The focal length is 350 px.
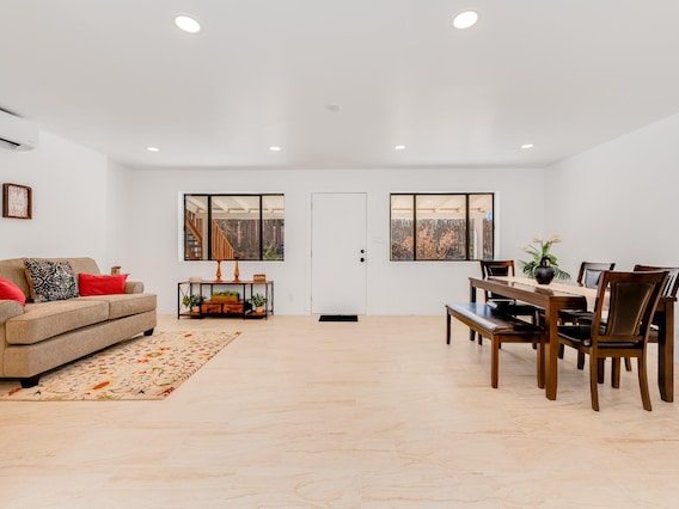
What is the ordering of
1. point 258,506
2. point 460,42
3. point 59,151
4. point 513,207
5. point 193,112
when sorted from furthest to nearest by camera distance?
point 513,207 → point 59,151 → point 193,112 → point 460,42 → point 258,506

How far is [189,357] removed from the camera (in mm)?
3409

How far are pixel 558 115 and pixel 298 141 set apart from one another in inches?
108

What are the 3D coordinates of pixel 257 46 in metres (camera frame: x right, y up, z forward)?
(-0.52, 1.33, 2.25)

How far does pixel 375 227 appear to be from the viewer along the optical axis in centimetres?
573

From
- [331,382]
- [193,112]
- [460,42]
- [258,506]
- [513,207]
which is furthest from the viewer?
[513,207]

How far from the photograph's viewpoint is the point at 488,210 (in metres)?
5.76

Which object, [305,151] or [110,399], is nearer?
[110,399]

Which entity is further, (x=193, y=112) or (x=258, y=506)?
(x=193, y=112)

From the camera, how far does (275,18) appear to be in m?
1.97

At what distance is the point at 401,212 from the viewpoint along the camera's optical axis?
5802 millimetres

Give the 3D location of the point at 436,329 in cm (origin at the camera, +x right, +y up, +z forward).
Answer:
(131, -100, 467)

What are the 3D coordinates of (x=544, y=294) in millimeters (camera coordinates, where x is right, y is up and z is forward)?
(1521, -297, 2577)

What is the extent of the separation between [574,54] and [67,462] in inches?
148

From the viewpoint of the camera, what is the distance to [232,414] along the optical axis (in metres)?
2.26

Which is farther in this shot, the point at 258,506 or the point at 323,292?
the point at 323,292

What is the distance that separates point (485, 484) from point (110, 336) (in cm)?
354

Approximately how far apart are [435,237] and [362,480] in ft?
15.2

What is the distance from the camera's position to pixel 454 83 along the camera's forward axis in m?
2.72

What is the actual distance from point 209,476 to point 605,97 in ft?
12.9

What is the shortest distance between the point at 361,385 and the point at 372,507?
4.23 feet

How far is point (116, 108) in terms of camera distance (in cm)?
328

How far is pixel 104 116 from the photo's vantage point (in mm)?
3498
